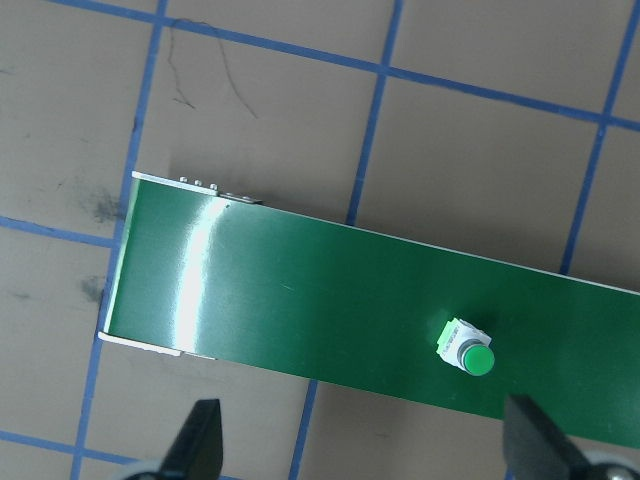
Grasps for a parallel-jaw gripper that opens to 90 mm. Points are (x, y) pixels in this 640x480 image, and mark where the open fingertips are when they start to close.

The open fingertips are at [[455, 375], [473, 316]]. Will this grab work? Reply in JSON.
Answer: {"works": true}

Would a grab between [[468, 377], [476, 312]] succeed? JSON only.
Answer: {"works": true}

